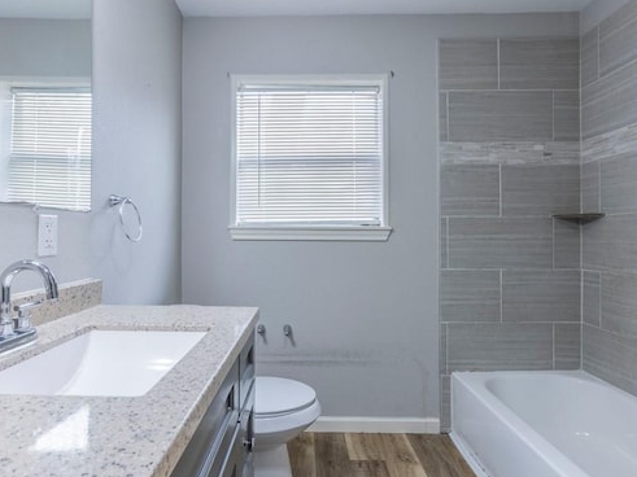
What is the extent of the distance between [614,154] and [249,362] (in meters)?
2.12

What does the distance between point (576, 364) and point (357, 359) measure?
127cm

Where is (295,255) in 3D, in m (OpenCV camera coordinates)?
(-0.14, 0.10, 2.36)

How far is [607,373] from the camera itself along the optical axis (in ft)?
7.36

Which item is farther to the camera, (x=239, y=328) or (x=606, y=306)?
(x=606, y=306)

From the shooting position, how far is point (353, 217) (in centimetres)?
239

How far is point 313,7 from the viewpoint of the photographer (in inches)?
89.2

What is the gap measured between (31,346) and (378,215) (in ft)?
6.09

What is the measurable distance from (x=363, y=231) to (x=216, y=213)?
869 mm

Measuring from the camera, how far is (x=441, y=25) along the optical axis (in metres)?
2.37

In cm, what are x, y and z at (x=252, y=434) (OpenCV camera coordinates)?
(-21, 61, 126)

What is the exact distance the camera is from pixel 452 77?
2364 mm

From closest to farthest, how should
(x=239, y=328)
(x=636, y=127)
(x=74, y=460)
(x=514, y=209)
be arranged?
(x=74, y=460) < (x=239, y=328) < (x=636, y=127) < (x=514, y=209)

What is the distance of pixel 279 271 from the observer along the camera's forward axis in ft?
7.75

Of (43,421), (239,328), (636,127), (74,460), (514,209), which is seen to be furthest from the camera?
(514,209)

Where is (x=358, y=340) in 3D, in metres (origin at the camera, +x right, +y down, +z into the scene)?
(0.23, 0.59, 2.37)

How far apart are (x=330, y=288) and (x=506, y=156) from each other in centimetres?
127

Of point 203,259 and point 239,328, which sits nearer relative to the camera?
point 239,328

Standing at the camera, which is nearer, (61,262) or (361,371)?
(61,262)

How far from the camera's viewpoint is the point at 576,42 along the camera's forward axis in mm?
2399

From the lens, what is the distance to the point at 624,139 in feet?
6.89

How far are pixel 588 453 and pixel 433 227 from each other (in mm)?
1322

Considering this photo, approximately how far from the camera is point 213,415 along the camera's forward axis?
79 centimetres
